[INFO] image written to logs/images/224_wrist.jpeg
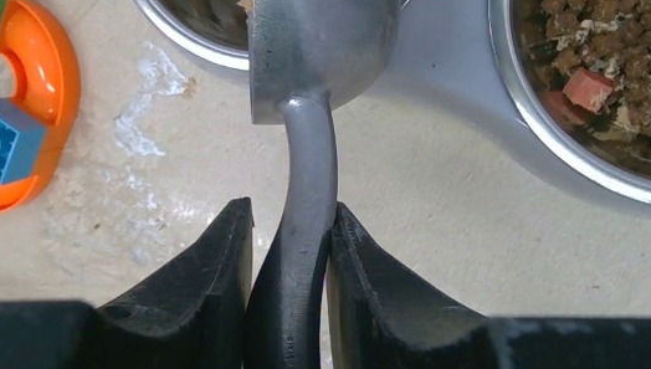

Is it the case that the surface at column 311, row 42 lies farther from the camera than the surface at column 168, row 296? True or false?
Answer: true
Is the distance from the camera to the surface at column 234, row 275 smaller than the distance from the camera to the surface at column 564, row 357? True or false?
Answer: false
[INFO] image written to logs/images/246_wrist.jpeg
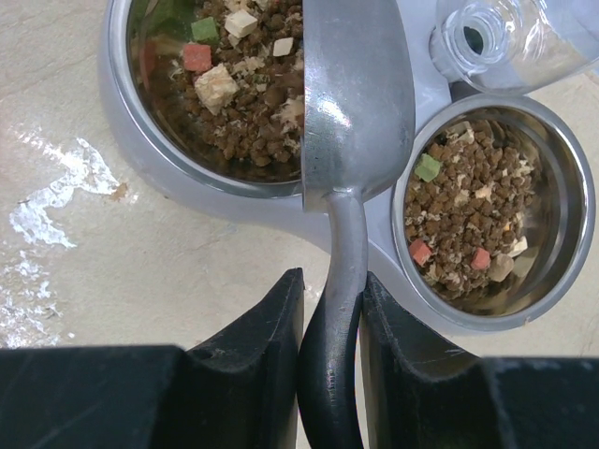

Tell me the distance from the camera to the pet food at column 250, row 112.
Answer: 21.9 cm
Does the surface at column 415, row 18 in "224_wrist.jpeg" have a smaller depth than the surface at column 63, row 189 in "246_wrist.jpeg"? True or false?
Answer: true
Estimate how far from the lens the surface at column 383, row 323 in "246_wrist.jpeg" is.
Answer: 9.3 cm
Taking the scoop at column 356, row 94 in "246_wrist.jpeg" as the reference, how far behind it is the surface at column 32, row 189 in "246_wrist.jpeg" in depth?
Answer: 10.3 cm
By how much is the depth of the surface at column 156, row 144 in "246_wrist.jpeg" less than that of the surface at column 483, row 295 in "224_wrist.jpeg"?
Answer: 6.3 cm
